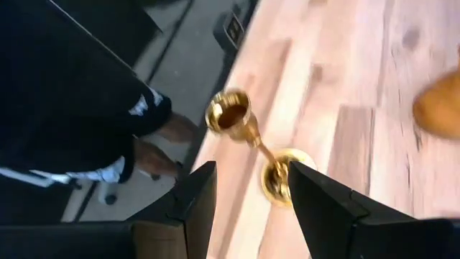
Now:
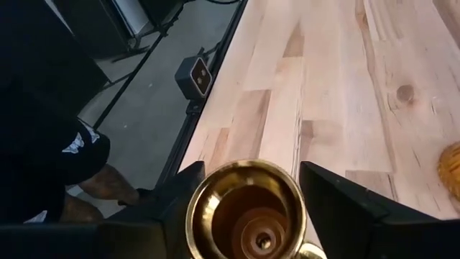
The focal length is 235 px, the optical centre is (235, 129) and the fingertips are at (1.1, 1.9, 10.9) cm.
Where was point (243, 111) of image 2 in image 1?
[267, 59]
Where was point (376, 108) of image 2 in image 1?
[379, 52]
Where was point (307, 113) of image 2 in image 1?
[319, 58]
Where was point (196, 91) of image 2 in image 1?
[230, 43]
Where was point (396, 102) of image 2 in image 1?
[399, 47]
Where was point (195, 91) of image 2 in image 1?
[229, 43]
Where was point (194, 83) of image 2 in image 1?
[228, 37]
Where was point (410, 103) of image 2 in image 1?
[410, 48]
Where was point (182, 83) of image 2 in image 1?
[219, 37]
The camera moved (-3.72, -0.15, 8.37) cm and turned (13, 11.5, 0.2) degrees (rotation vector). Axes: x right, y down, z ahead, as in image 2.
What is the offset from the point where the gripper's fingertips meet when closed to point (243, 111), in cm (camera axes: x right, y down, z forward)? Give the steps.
In image 1: (267, 59)
Lens distortion: small
With the camera's turn undone = (267, 59) rotated by (-13, -11.5, -0.2) degrees = (219, 115)
Disparity in x = 219 − 243 = -24 px
Pixels from centre = 219 − 235 = -16 px
Depth = (focal length × move right − pixels from centre × move ahead) ÷ disparity = (235 × (-3.72) − (-16) × 8.37) ÷ (-24) = (-874.2 − (-133.92)) ÷ (-24) = -740.28 ÷ (-24) = 30.8 cm
Right of the camera = (x − centre x) × depth ÷ focal length = (243 − 235) × 30.8 ÷ 235 = 1.0 cm
Down from the camera = (y − centre y) × depth ÷ focal length = (111 − 129) × 30.8 ÷ 235 = -2.4 cm
From the fingertips = (right, down, depth) − fingertips = (1.0, -2.4, 30.8) − (1.1, 1.9, 10.9) = (-0.1, -4.3, 19.9) cm
Between the fingers? no
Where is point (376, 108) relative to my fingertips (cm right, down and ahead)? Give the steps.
In image 1: (379, 52)
Lens distortion: small
With the camera's turn undone = (379, 52) rotated by (-13, -11.5, -0.2) degrees = (316, 112)
Disparity in x = 316 − 376 = -60 px
Pixels from centre = 316 − 235 = 81 px
Depth = (focal length × move right − pixels from centre × move ahead) ÷ disparity = (235 × (-3.72) − 81 × 8.37) ÷ (-60) = (-874.2 − 677.97) ÷ (-60) = -1552.17 ÷ (-60) = 25.9 cm
Right of the camera ≈ 15.7 cm
Down from the camera ≈ -2.4 cm
From the fingertips = (right, down, depth) − fingertips = (15.7, -2.4, 25.9) − (1.1, 1.9, 10.9) = (14.6, -4.3, 15.0) cm
Between the fingers? no
